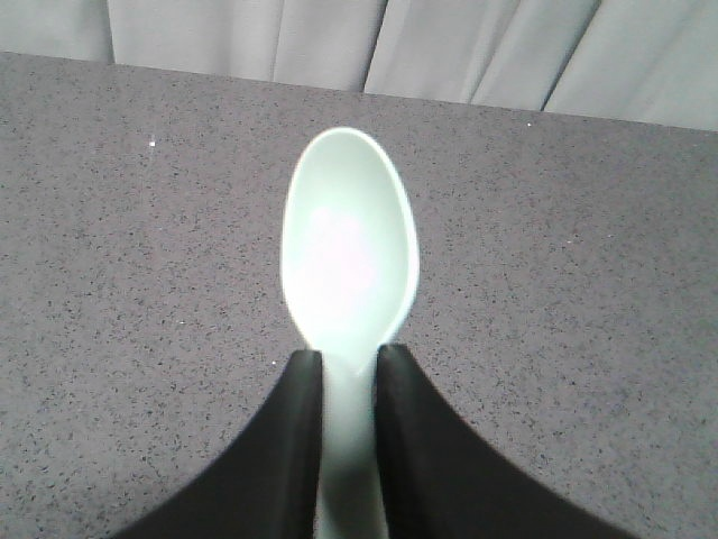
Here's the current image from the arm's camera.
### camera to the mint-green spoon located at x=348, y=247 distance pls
About 12.7cm.

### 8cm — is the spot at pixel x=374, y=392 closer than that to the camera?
No.

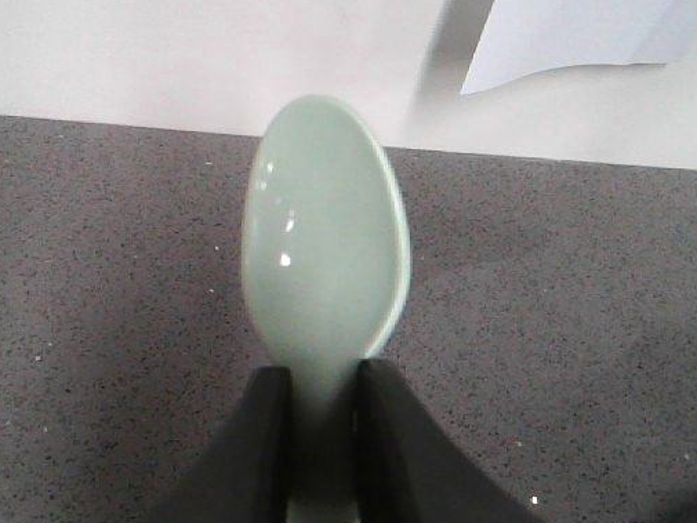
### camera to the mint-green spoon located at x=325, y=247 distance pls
About 12.8cm.

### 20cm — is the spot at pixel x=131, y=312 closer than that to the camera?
No.

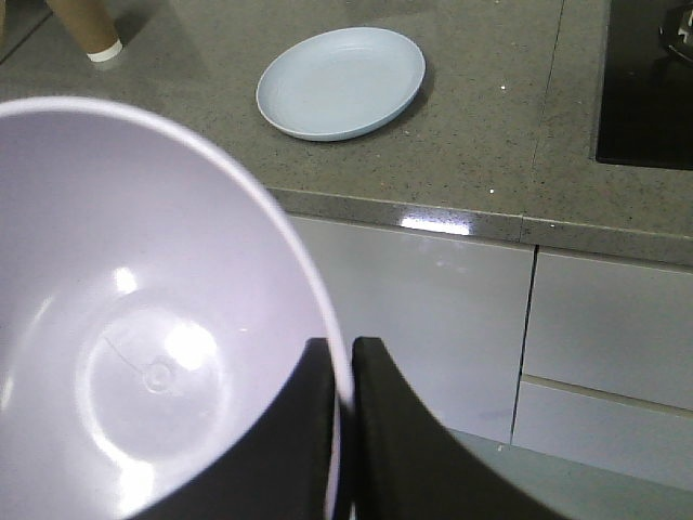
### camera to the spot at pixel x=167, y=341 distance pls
About 16.8cm.

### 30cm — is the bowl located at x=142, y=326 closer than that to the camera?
Yes.

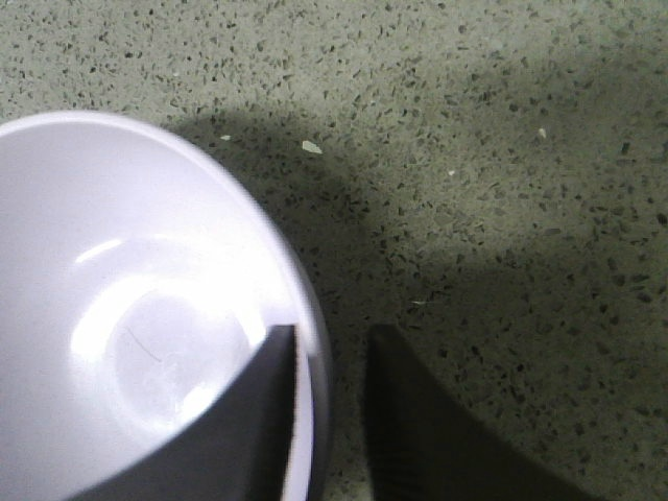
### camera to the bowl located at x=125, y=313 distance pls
About 16.5cm.

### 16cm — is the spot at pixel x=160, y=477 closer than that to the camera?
Yes.

